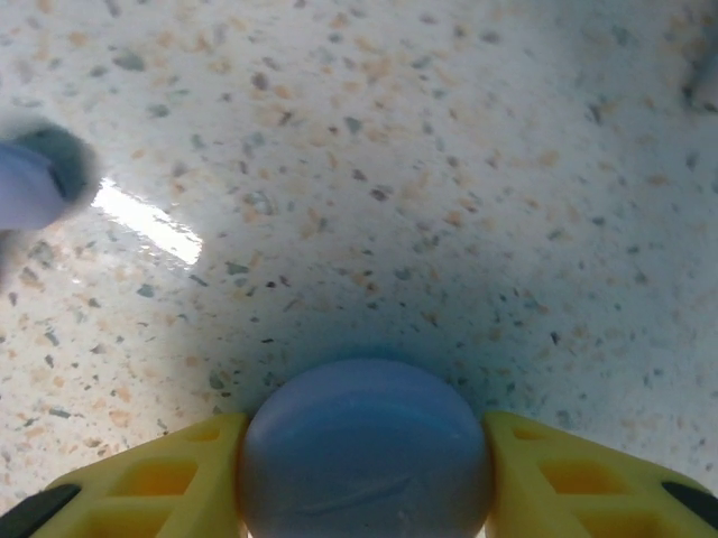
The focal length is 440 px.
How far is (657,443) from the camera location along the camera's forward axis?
0.330ft

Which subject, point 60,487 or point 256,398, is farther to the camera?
point 256,398

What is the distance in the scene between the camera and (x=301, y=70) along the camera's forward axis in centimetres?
7.0

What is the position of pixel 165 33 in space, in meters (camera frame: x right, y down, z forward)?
(-0.030, -0.037, 0.067)

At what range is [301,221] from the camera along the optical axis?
79 millimetres

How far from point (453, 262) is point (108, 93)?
65 mm

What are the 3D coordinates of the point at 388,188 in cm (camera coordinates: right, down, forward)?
(0.5, -1.5, 7.7)

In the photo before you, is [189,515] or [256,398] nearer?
[189,515]

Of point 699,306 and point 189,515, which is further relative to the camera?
point 699,306

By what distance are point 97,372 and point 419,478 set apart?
6.6 cm

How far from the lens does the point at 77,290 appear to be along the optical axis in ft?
0.267

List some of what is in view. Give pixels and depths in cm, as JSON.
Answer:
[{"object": "purple case", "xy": [365, 482], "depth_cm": 7.5}]

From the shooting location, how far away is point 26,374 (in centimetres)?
8.7

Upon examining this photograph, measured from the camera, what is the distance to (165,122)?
7.2 centimetres

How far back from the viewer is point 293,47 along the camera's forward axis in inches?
2.72

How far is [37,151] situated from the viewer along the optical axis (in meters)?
0.073

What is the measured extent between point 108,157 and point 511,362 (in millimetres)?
85

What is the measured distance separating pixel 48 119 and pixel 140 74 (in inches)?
0.68
